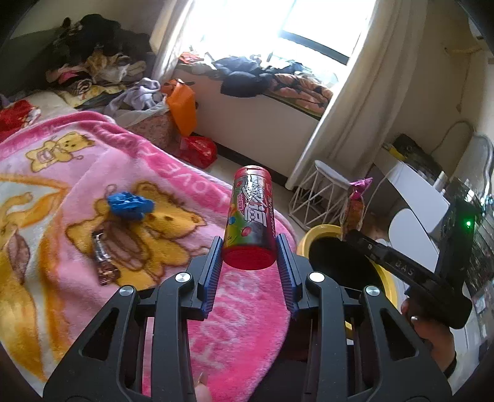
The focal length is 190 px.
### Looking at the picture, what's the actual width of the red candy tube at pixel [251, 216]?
About 0.031 m.

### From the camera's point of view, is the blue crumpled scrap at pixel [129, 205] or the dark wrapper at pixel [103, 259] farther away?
The blue crumpled scrap.

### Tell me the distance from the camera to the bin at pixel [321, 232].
About 0.380 m.

